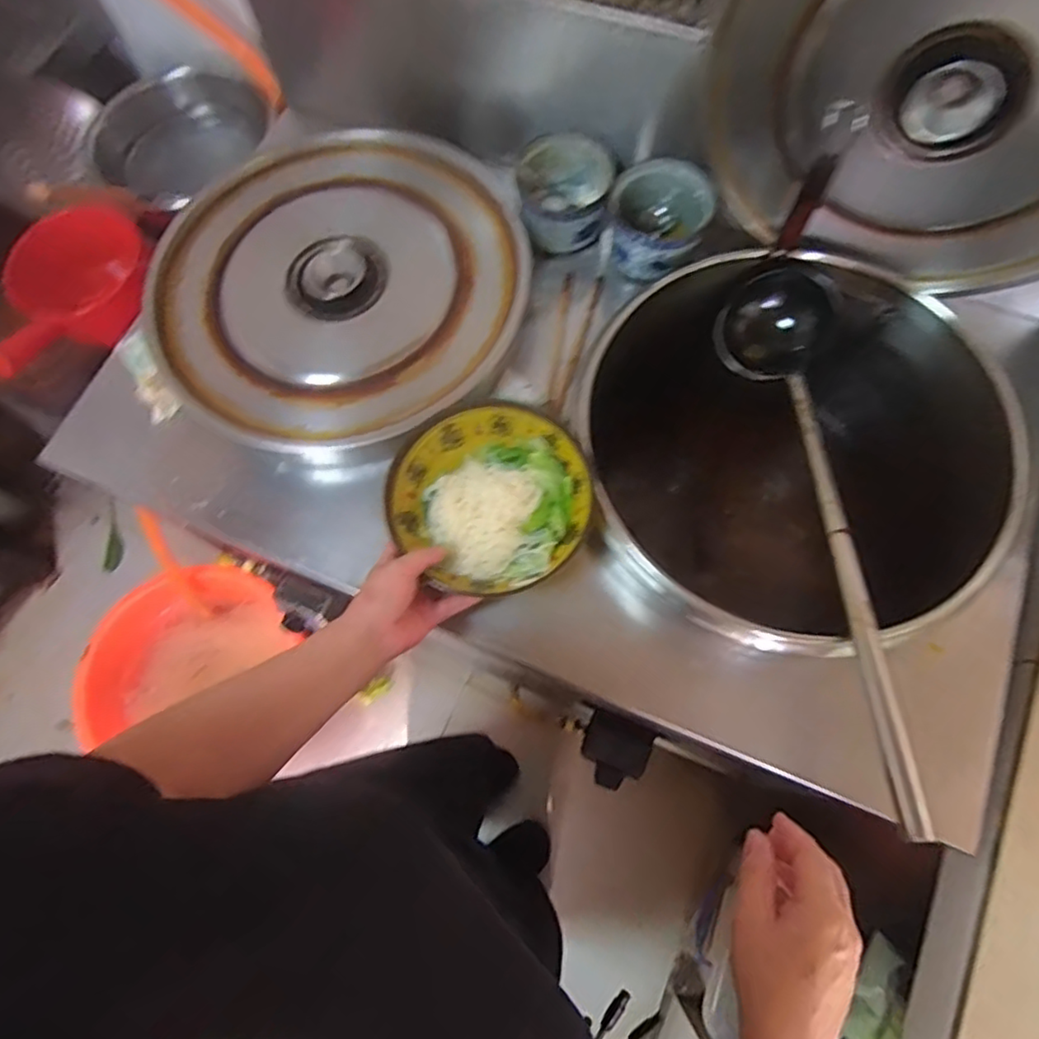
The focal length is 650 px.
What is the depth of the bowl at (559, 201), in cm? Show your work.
Opposite edges: (565, 132), (565, 254)
Real size ≈ 15.5 cm
Size in the image = 254 − 132 = 122 px
Depth = focal length × real size ÷ size in the image = 650 × 15.5 ÷ 122 = 82.6 cm
